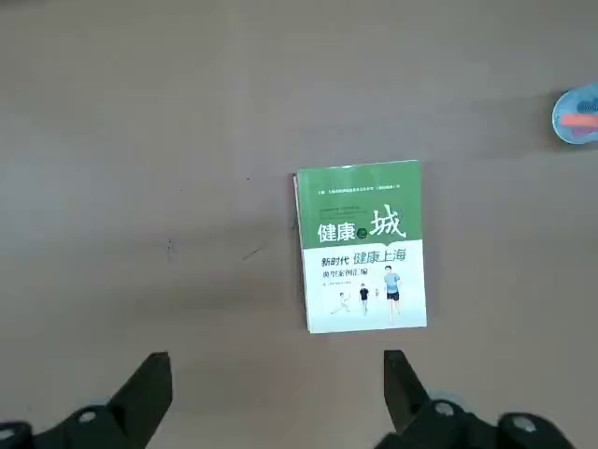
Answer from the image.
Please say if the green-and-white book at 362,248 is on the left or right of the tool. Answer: I'd say right.
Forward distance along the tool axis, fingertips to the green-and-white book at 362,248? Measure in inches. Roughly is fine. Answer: About 14 inches.
